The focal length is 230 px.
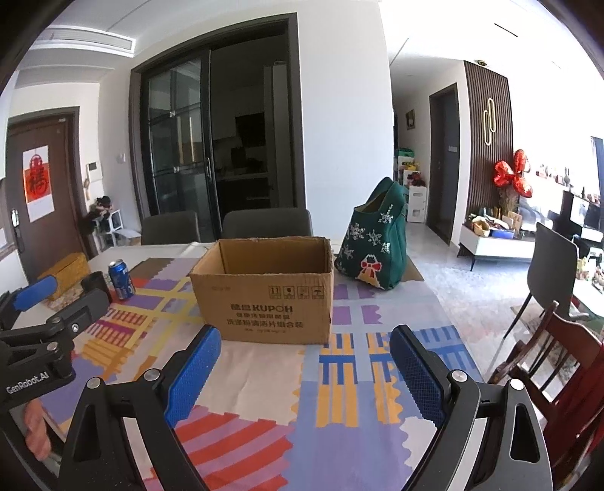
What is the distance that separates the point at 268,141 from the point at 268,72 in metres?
0.61

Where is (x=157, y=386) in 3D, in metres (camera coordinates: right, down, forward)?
(-0.053, 0.045, 0.062)

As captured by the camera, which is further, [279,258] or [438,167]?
[438,167]

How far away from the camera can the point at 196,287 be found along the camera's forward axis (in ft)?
1.15

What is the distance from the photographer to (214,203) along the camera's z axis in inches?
67.56

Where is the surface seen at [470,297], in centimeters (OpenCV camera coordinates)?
(140.4, 31.7, 160.5)

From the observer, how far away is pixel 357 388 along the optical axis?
308 mm

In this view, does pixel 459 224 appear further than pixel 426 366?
Yes

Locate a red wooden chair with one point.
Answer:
(558, 362)

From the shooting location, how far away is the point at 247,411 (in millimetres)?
275

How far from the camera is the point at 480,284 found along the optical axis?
5.756 ft

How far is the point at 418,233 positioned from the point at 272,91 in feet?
8.62

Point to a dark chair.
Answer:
(553, 260)

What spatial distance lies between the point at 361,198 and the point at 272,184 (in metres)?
0.73

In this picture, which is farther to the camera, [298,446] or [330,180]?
[330,180]

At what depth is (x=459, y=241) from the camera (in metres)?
2.25

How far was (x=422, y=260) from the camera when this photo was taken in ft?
7.48

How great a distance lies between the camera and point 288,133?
1493 mm

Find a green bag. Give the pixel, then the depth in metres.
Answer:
[375,246], 0.508 metres

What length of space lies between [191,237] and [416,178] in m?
3.48
